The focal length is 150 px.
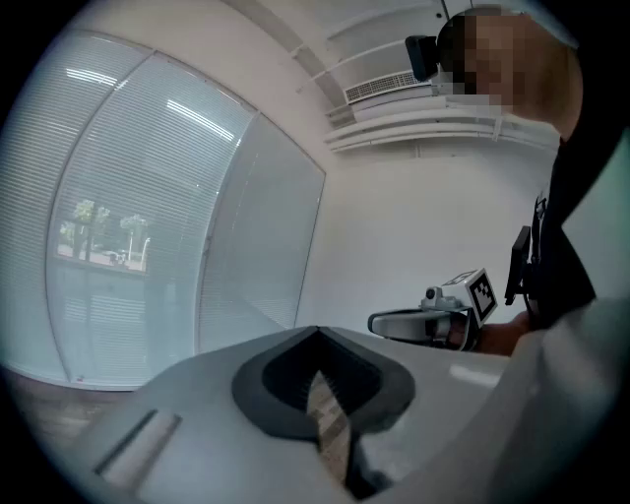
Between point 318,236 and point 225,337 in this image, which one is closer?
point 225,337

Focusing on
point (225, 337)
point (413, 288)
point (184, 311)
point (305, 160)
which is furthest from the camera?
point (305, 160)

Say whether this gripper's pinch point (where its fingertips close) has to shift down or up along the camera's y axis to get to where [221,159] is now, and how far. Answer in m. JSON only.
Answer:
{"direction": "up", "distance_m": 0.729}

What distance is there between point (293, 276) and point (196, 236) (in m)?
1.026

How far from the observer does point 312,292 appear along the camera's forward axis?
171.4cm

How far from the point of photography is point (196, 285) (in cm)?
84.2

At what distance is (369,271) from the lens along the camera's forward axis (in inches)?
58.31

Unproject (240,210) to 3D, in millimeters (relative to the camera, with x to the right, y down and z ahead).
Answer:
(-602, -324, 1069)

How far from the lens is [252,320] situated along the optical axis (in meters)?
1.225

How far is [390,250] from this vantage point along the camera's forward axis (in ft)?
4.679

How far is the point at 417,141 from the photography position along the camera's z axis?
1.457 metres

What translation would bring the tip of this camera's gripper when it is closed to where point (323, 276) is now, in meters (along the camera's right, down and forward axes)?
(0.062, 0.234, 1.590)

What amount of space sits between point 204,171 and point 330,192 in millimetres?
1465

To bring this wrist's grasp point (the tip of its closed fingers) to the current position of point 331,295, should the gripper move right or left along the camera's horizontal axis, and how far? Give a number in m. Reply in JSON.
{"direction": "right", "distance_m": 0.147}

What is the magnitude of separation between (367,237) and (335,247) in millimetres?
384

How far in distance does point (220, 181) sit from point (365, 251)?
4.786 feet

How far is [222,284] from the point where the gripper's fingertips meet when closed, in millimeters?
1170

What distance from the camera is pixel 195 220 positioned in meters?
0.818

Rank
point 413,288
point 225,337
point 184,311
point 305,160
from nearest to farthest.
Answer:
point 184,311, point 225,337, point 413,288, point 305,160

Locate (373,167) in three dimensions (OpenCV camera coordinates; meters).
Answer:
(0.715, -1.065, 1.680)

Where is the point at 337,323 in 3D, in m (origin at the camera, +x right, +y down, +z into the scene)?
(0.215, 0.784, 1.513)

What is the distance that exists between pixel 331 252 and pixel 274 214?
2.531 feet

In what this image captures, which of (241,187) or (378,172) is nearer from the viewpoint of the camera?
(241,187)

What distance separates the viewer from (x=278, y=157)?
4.118 ft

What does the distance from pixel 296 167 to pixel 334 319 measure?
66.42 inches

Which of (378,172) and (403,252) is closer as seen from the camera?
(403,252)

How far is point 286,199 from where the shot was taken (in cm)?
141.4
